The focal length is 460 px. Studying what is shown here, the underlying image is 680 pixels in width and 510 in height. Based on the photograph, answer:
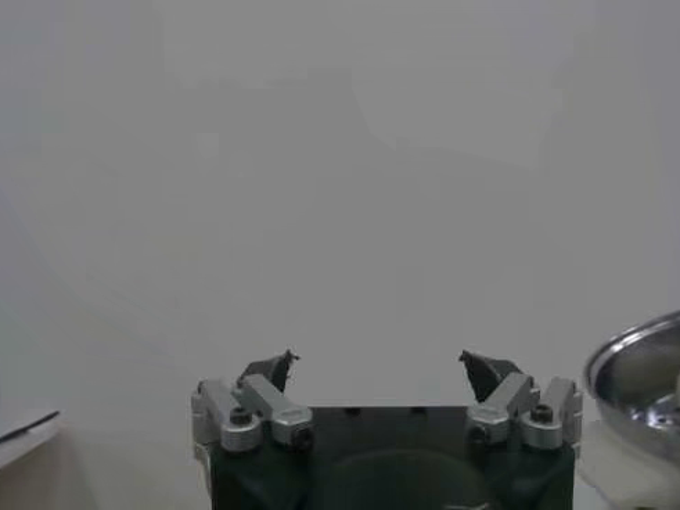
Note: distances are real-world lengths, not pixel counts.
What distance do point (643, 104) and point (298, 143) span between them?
1.483ft

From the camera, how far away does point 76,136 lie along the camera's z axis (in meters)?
0.645

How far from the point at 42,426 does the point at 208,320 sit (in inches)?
12.54

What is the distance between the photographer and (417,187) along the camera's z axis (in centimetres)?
61.2

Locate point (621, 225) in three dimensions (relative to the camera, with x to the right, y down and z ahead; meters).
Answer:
(0.375, -0.040, 0.592)

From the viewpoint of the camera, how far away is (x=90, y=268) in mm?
667

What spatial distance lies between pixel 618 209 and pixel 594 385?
0.329 m

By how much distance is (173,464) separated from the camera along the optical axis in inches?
27.50

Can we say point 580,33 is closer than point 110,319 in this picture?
Yes

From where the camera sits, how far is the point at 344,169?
2.029 feet

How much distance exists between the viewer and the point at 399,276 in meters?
0.629

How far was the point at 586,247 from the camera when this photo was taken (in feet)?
1.969

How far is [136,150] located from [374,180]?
0.334 metres

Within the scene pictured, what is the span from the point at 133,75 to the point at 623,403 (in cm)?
69.3

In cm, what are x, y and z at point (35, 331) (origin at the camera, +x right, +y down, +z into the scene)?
(-45.4, 11.4, 68.8)

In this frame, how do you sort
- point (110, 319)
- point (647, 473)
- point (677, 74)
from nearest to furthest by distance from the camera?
point (647, 473)
point (677, 74)
point (110, 319)

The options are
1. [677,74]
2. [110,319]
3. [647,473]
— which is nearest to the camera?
[647,473]

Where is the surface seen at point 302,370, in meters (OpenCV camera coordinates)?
(-0.053, 0.166, 0.657)

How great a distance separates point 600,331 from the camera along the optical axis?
0.613 m

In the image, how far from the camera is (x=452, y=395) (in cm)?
64.2

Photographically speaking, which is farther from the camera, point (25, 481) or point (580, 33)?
point (25, 481)

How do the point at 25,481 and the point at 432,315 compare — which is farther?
the point at 25,481

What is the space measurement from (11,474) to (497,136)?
0.895 m
